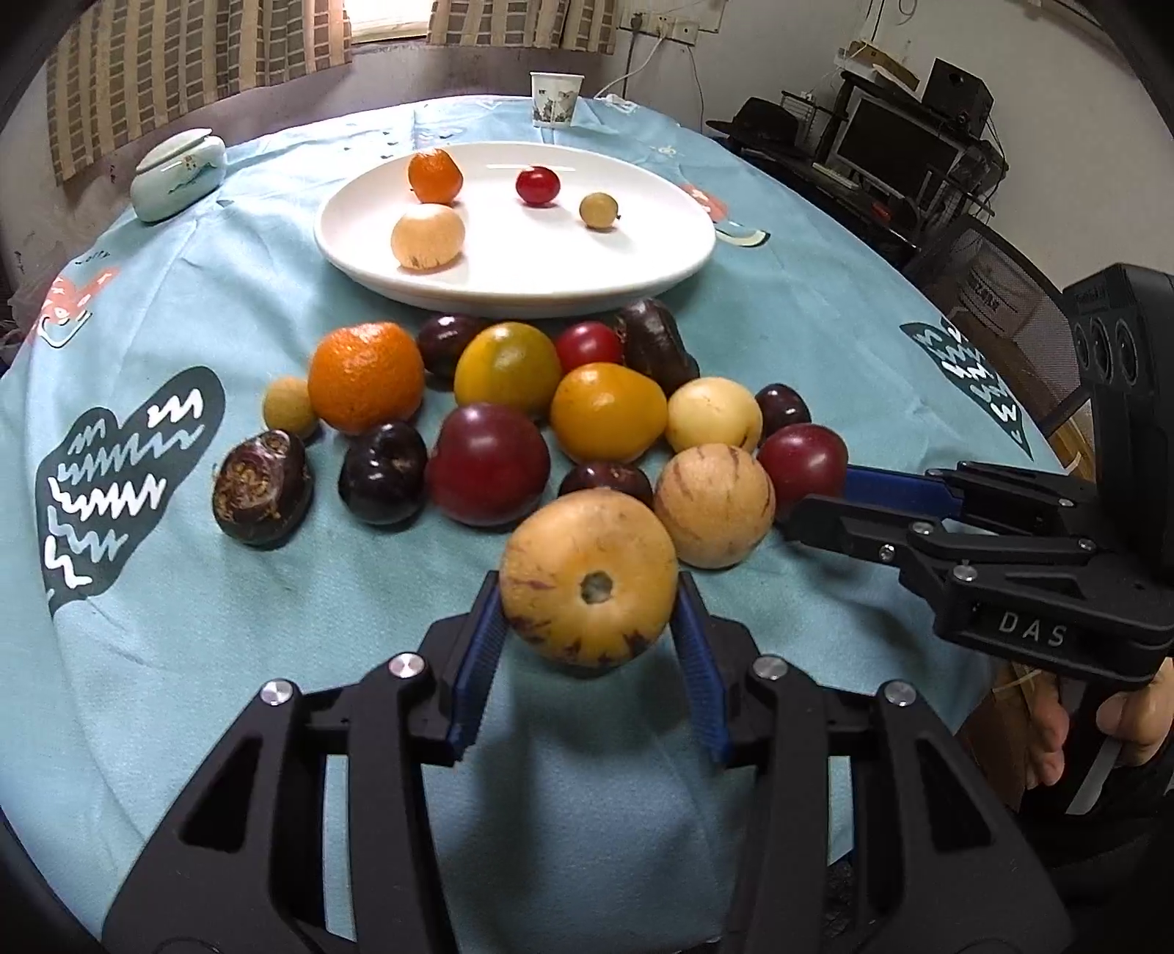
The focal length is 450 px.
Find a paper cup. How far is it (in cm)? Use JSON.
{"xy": [552, 91], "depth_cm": 44.0}
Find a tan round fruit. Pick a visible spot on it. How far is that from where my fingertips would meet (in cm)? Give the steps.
Where the fingertips would meet: pixel (586, 583), depth ≈ 13.1 cm
Tan round fruit: pixel (588, 568), depth ≈ 10.2 cm
Ahead = object depth − fingertip depth = 10.2 − 13.1 = -2.9 cm
Right of the fingertips ≈ 0.1 cm
Down from the fingertips ≈ -1.1 cm
Straight-line distance = √(ahead² + right² + down²) = √((-2.9)² + 0.1² + (-1.1)²) = 3.1 cm
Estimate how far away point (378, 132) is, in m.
0.424
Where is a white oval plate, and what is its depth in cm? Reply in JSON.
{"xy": [527, 263], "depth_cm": 24.3}
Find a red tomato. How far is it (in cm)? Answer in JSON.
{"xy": [588, 343], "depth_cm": 17.4}
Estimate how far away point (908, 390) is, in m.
0.239
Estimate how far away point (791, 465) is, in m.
0.149
